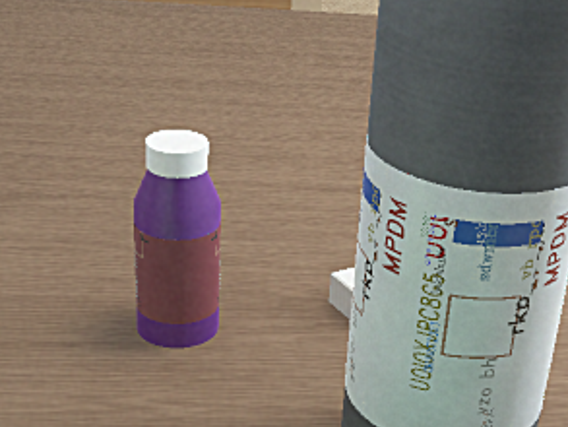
What's the depth to the bottle at (177, 243)? Answer in cm.
Answer: 51.7
From where this photo was taken, how far away is the surface at (481, 142)? Answer in cm.
Answer: 35.6
Length of the straight line joining the bottle at (177, 243) and the surface at (526, 115)? Answer in cm.
Answer: 22.0
What distance separates the surface at (477, 410) from the camera? Answer in cm.
Answer: 40.6
what depth is the surface at (532, 393) at
Answer in cm.
Answer: 41.6
The surface at (406, 204) is how far from the camera? Answer in cm.
Answer: 37.9
